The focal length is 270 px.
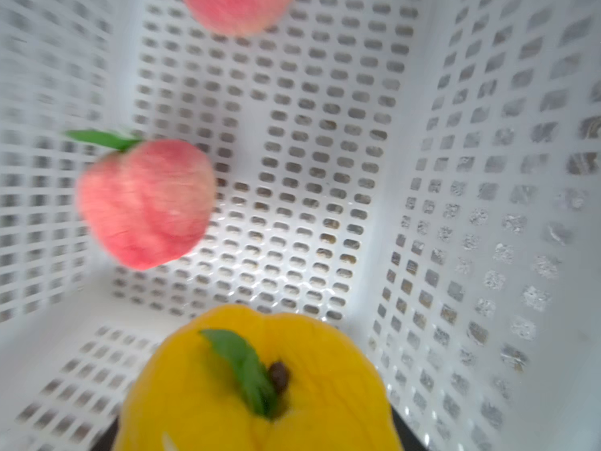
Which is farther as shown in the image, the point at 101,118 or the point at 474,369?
the point at 101,118

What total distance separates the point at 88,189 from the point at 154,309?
4.06 inches

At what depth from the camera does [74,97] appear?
5.58 inches

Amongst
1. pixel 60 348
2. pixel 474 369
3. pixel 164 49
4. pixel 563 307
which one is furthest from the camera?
pixel 164 49

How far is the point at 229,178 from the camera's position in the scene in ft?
0.599

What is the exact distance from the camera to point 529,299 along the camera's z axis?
0.109m

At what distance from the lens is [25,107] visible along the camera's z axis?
0.119 metres

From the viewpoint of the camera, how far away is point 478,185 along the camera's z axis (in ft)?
0.444

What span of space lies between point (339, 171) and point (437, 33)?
94 millimetres

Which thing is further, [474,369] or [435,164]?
[435,164]

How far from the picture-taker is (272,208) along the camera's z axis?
187 millimetres

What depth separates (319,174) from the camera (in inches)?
7.39

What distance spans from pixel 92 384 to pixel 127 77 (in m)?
0.183

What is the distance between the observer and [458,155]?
0.485 feet

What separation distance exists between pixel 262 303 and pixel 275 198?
0.072 metres

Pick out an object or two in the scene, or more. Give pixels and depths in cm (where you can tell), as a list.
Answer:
- white basket (510, 191): 12.2 cm
- yellow peach (259, 390)

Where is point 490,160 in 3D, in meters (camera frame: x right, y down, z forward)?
(0.081, -0.027, 0.132)

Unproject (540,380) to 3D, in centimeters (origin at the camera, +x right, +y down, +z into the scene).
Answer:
(7.6, 4.7, 10.3)
